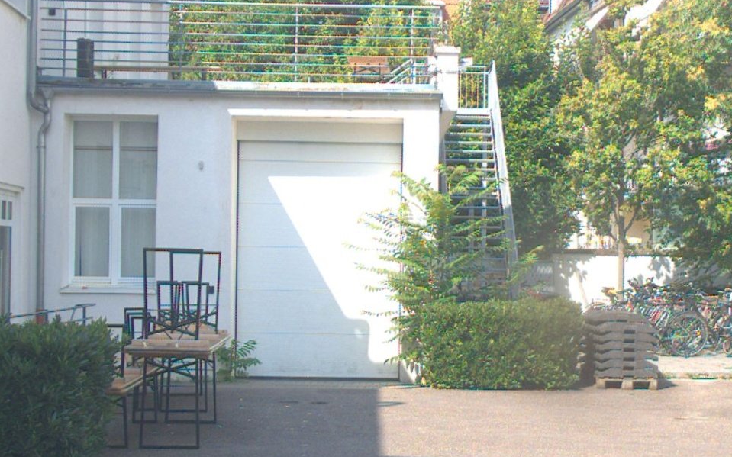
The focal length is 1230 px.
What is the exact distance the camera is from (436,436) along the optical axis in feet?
36.2

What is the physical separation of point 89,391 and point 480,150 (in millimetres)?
17413

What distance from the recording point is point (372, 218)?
18.3 meters

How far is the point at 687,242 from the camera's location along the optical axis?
26.5 meters

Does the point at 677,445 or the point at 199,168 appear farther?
the point at 199,168

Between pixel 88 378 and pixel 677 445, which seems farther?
pixel 677 445

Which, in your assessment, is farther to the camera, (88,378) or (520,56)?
(520,56)

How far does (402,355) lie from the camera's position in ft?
56.0

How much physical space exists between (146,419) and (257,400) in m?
2.17

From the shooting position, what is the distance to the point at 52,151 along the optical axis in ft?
58.1

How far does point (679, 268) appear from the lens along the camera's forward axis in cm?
2896

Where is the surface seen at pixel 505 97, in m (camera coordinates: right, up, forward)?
(3.28, 2.93, 28.91)

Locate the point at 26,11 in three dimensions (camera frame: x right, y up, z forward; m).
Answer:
(-4.68, 2.85, 17.37)

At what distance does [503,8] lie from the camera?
30.9 metres

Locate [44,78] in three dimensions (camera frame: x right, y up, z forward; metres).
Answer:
(-4.59, 2.05, 17.96)

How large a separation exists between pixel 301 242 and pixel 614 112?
7979 millimetres

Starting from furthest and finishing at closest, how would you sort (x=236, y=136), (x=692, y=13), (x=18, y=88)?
(x=692, y=13) > (x=236, y=136) > (x=18, y=88)

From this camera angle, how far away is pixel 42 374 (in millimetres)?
7645

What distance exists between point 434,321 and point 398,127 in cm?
368

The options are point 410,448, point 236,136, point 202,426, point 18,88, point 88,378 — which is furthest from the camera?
point 236,136

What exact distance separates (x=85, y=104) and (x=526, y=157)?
42.5 ft

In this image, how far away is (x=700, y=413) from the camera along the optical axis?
1376cm

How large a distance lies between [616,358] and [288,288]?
5101mm
